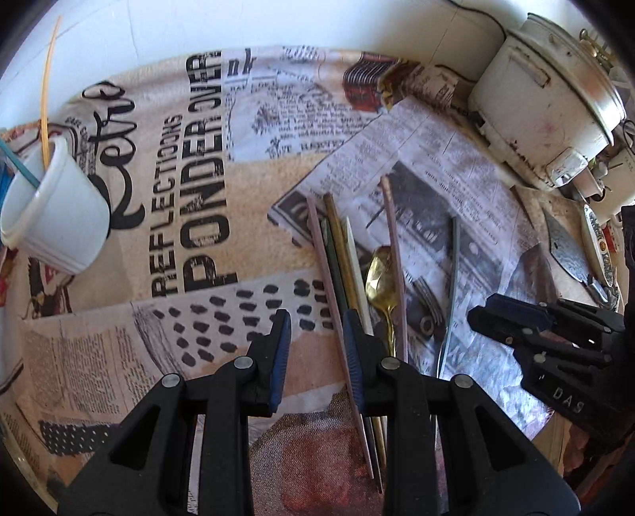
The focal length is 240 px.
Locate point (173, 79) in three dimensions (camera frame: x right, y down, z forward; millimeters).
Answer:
(-177, -214, 199)

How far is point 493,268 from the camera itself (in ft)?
0.707

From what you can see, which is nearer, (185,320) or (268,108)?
(185,320)

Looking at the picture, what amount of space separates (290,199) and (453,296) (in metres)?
0.167

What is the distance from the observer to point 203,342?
14.8 cm

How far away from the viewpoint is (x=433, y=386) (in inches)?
2.65

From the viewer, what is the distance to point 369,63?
0.852 ft

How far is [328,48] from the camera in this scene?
236 millimetres

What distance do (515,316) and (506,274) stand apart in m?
0.126

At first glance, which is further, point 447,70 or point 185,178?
point 447,70

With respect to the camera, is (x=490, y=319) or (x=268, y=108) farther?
(x=268, y=108)

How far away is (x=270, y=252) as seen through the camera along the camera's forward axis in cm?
18.0

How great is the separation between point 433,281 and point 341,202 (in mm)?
106

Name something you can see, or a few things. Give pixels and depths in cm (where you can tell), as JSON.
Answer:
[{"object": "white rice cooker", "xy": [547, 99]}, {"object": "printed cloth", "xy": [178, 222], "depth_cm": 17.5}, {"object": "white cup", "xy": [51, 214]}, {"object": "gold spoon", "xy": [381, 274], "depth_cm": 18.1}, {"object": "newspaper sheet", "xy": [436, 190], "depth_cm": 23.4}, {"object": "patterned knife blade", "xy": [568, 250]}]

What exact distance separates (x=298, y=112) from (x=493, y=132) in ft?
0.987

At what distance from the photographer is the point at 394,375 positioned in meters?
0.070

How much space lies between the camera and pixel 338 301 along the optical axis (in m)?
0.172

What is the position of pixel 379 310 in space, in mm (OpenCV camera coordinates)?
(46, 42, 177)
